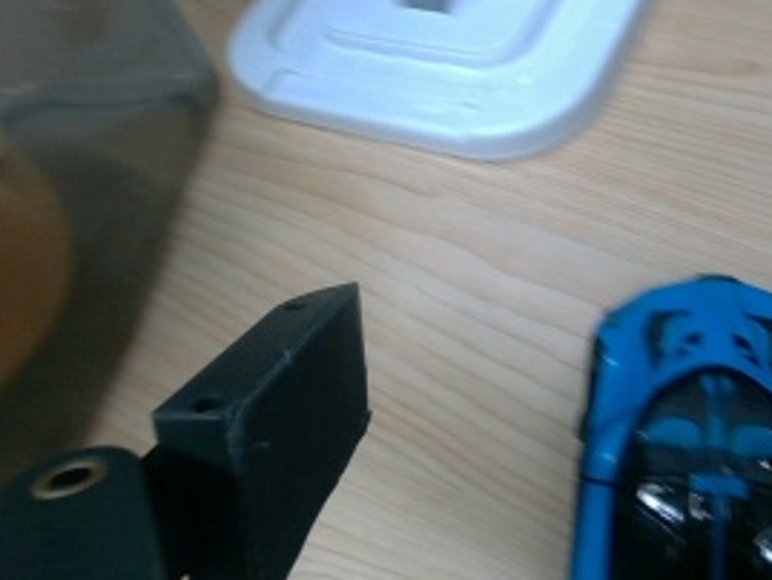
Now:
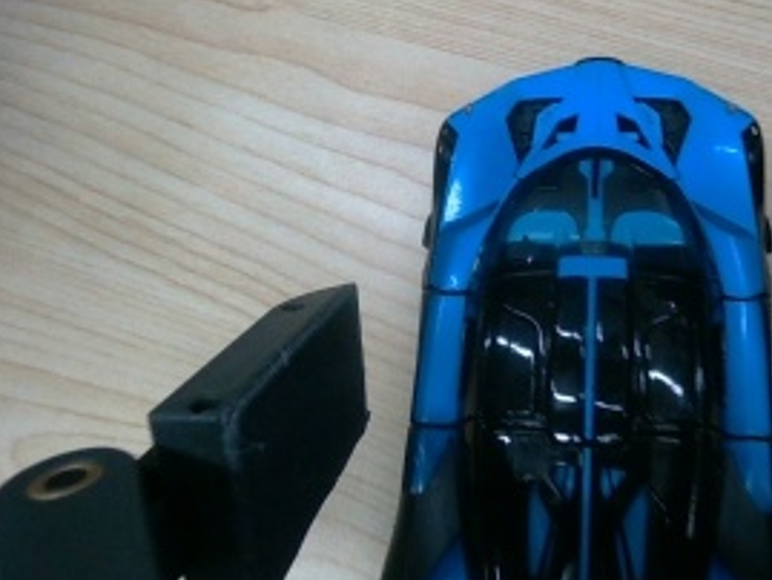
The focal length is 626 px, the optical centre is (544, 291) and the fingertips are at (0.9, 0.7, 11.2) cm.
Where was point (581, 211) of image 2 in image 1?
[703, 421]
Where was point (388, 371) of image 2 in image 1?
[535, 527]
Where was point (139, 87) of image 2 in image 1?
[334, 256]
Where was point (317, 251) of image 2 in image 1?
[476, 413]
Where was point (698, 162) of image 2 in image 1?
out of view
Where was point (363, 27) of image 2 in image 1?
[515, 217]
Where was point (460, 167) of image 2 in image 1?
[610, 377]
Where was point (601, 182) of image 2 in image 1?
[719, 396]
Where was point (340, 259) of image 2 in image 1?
[495, 423]
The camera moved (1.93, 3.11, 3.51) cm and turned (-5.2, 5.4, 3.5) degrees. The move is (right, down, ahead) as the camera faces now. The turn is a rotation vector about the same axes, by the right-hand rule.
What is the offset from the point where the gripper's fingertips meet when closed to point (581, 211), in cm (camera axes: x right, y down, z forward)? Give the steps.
Same point in image 1: (703, 421)
Lens distortion: small
Without the rotation = (703, 421) rotated by (5.2, -5.4, -3.5) degrees = (645, 353)
Disparity in y = 353 − 211 = 142 px
Pixels from centre = 353 − 291 = 62 px
Depth = (focal length × move down − pixels from centre × move ahead) / disparity = (626 × 3.11 − 62 × 3.51) / 142 = (1946.86 − 217.62) / 142 = 1729.24 / 142 = 12.2 cm
Right of the camera = (x − centre x) × depth / focal length = (581 − 544) × 12.2 / 626 = 0.7 cm
Down from the camera = (y − centre y) × depth / focal length = (211 − 291) × 12.2 / 626 = -1.6 cm
From the fingertips = (right, down, depth) − fingertips = (0.7, -1.6, 12.2) − (0.9, 0.7, 11.2) = (-0.2, -2.3, 1.0) cm
Between the fingers? no
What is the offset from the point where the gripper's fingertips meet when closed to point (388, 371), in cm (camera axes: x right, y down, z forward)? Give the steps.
Same point in image 1: (535, 527)
Lens distortion: small
Without the rotation = (535, 527) rotated by (5.2, -5.4, -3.5) degrees = (489, 467)
Disparity in x = 489 − 388 = 101 px
Pixels from centre = 489 − 544 = -55 px
Depth = (focal length × move right − pixels from centre × move ahead) / disparity = (626 × 1.93 − (-55) × 3.51) / 101 = (1208.18 − (-193.05)) / 101 = 1401.23 / 101 = 13.9 cm
Right of the camera = (x − centre x) × depth / focal length = (388 − 544) × 13.9 / 626 = -3.5 cm
Down from the camera = (y − centre y) × depth / focal length = (371 − 291) × 13.9 / 626 = 1.8 cm
From the fingertips = (right, down, depth) − fingertips = (-3.5, 1.8, 13.9) − (0.9, 0.7, 11.2) = (-4.4, 1.1, 2.7) cm
Between the fingers? no
